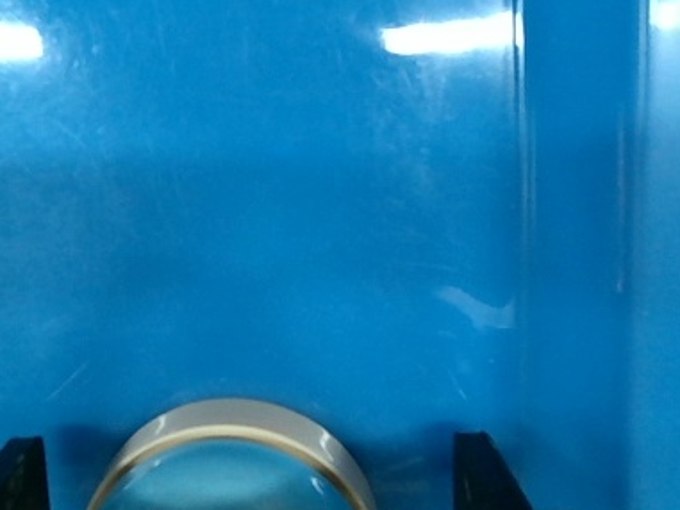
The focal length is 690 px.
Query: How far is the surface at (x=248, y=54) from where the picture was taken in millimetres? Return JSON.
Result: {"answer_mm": 135}
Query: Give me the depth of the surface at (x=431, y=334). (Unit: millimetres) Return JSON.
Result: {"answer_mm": 148}
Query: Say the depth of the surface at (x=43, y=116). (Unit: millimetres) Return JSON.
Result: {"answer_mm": 136}
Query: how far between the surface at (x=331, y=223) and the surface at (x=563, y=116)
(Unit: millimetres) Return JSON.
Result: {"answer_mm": 49}
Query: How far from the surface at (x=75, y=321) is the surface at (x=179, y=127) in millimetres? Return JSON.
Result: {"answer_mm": 47}
